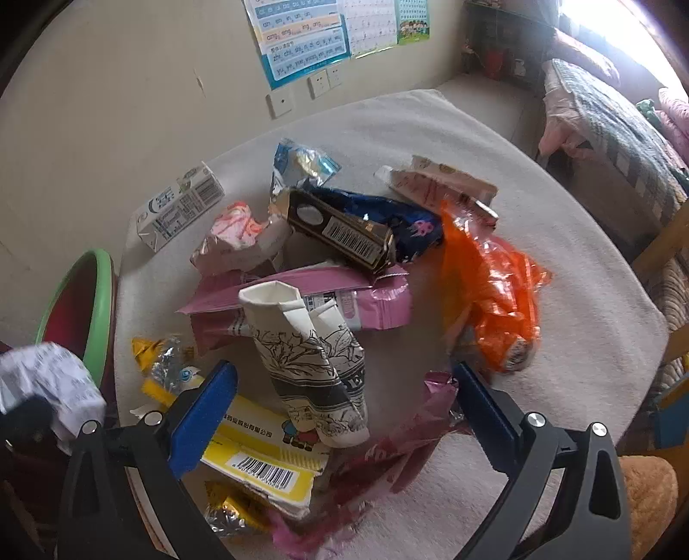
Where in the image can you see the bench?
(581, 310)

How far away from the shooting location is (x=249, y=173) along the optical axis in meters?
0.29

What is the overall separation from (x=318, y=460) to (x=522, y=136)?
1598 millimetres

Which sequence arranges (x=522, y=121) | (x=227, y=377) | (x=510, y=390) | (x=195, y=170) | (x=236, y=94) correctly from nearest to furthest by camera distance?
(x=227, y=377) < (x=510, y=390) < (x=195, y=170) < (x=236, y=94) < (x=522, y=121)

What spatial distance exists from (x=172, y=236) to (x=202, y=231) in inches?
1.81

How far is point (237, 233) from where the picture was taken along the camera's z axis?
16.9cm

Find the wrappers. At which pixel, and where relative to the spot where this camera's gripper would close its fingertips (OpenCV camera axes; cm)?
(345, 276), offset (-0.1, -4.5, 2.8)

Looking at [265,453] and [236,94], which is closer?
[265,453]

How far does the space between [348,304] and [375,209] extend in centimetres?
7.9

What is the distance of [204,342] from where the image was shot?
16.4 cm

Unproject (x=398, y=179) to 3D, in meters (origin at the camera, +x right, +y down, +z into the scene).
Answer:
(0.046, -0.094, 0.208)

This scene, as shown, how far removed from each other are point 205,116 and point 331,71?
501 mm

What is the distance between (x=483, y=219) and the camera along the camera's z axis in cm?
18.1

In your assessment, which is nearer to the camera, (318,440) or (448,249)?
(318,440)

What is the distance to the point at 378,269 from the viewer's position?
0.518 ft

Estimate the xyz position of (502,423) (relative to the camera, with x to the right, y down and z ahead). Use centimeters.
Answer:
(5.2, 4.4, 6.7)

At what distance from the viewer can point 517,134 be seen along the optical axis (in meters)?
1.01

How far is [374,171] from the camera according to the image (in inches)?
10.22

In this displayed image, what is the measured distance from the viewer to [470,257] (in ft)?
0.51
